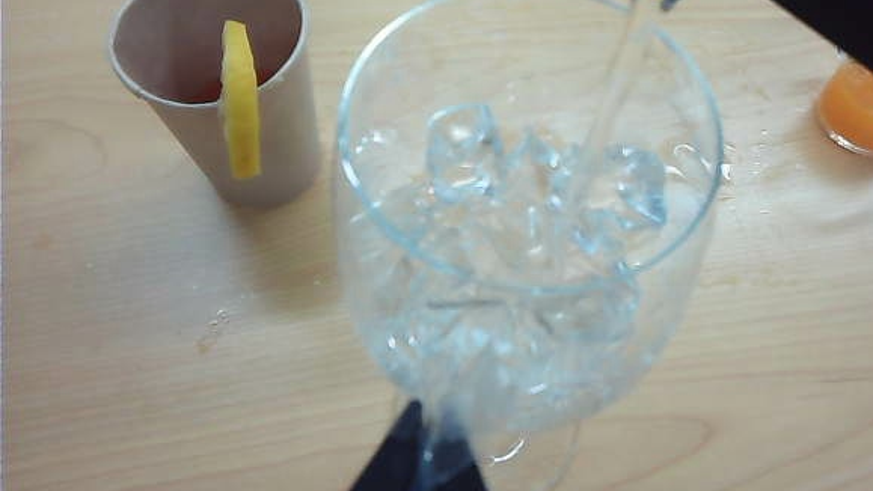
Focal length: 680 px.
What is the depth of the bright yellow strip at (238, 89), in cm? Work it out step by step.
True size ≈ 5.3 cm
Edges: (235, 21), (242, 178)
Size in the image = √((242 - 235)² + (178 - 21)²) = 157 px
Depth = focal length × true size / size in the image = 680 × 5.3 / 157 = 23.0 cm
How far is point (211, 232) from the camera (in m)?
0.32
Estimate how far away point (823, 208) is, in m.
0.34
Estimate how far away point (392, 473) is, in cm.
8.2
